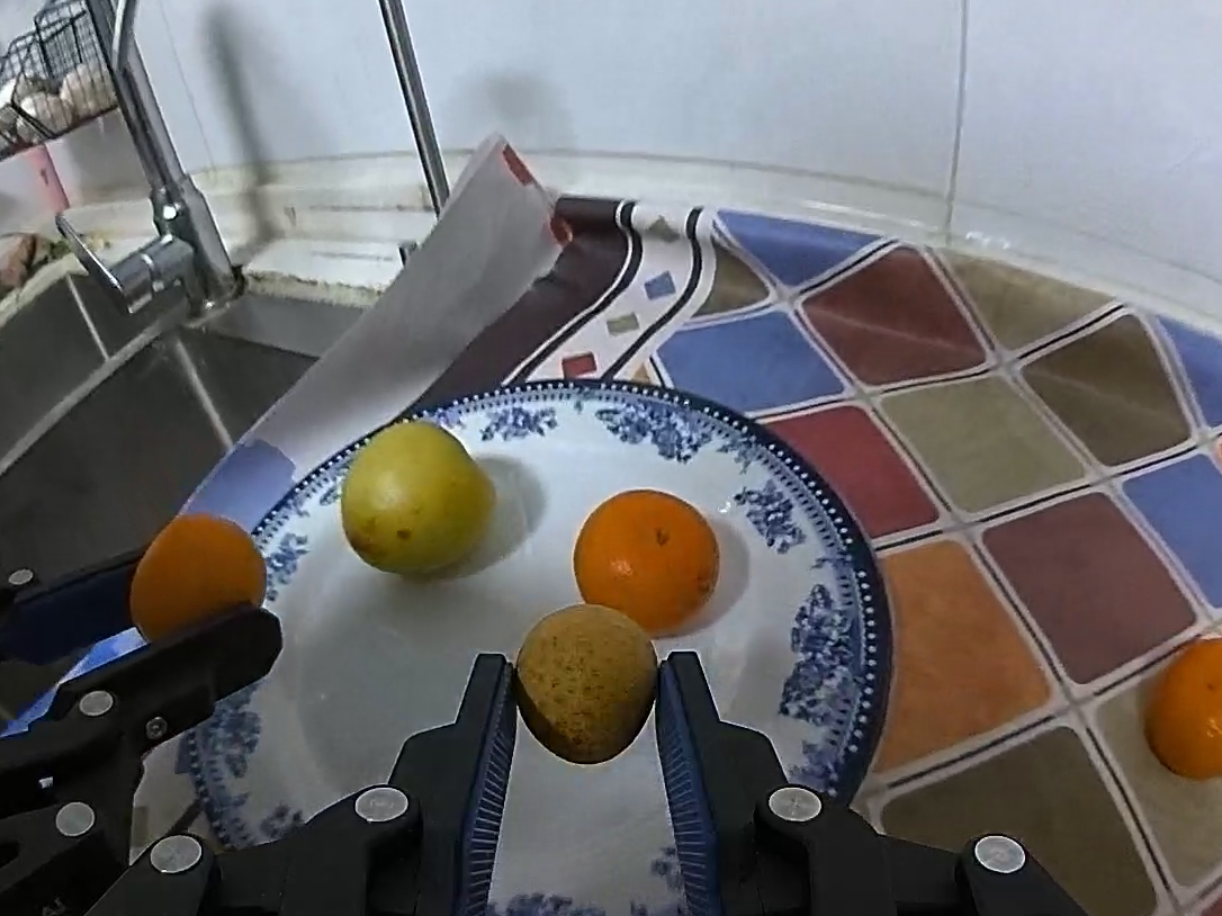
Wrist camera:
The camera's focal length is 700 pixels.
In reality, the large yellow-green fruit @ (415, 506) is 0.047 m wide.
